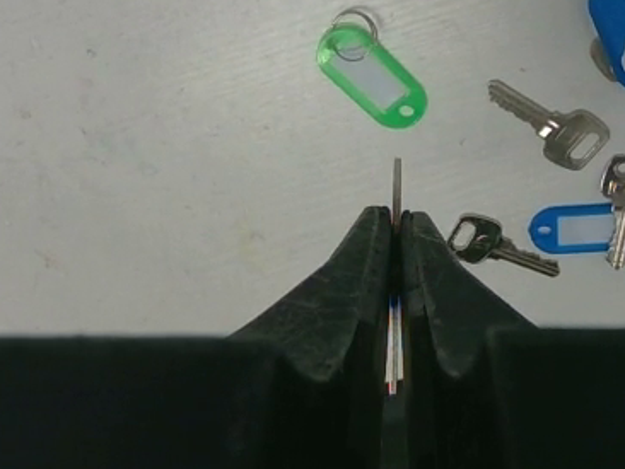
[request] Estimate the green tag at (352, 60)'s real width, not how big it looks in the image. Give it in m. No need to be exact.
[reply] Around 0.02 m across.
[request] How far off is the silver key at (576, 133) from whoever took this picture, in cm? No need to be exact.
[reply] It's roughly 26 cm from the lens.
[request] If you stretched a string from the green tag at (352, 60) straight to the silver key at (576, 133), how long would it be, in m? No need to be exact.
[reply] I get 0.09 m.
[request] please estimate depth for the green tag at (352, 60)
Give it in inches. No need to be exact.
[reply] The green tag at (352, 60) sits about 10 in away.
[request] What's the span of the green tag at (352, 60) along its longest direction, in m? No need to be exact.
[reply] 0.05 m or so.
